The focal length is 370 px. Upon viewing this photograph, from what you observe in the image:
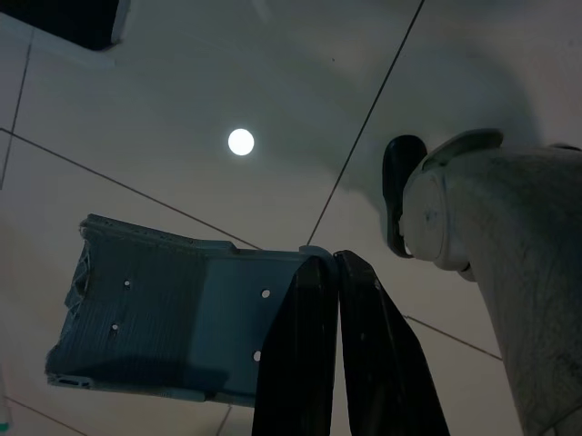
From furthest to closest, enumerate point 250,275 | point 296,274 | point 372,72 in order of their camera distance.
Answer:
point 372,72, point 250,275, point 296,274

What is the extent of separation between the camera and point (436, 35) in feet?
1.845

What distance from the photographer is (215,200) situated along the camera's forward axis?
2.158ft

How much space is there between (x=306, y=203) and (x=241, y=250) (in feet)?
1.667

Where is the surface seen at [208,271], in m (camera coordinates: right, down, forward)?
(-0.031, 0.021, 0.128)

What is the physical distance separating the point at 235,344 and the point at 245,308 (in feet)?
0.038

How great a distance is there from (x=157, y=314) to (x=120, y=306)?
13mm

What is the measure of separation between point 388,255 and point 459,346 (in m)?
0.207

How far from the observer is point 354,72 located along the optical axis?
58.6cm

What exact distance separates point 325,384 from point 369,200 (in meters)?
0.569

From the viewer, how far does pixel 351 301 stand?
0.273 feet

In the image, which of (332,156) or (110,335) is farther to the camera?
(332,156)

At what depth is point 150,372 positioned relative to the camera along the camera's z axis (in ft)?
0.376

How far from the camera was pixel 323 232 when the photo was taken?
2.113 feet

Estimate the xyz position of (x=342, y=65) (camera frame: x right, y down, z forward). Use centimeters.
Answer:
(6.8, -22.9, 58.6)

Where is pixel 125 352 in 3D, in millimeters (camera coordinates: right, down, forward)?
(-55, 45, 117)

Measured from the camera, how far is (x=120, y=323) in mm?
120

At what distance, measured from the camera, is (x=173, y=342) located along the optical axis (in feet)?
0.389

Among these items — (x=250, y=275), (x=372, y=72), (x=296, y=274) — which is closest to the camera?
(x=296, y=274)

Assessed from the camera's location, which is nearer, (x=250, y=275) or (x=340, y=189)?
(x=250, y=275)

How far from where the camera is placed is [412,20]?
0.560 metres

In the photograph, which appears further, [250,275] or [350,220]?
[350,220]

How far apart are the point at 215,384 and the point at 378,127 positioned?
0.543 m
